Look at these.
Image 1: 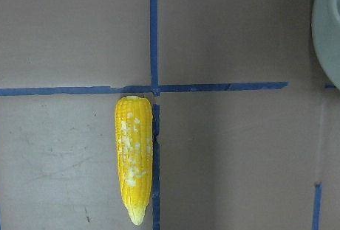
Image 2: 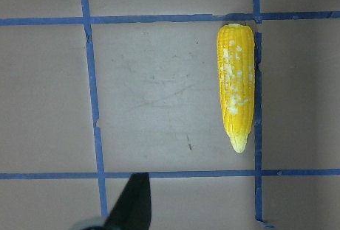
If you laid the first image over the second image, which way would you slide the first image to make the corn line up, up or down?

up

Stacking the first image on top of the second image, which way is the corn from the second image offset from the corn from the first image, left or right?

right

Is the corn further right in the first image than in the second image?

no

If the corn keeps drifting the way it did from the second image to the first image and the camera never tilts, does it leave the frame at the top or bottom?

bottom

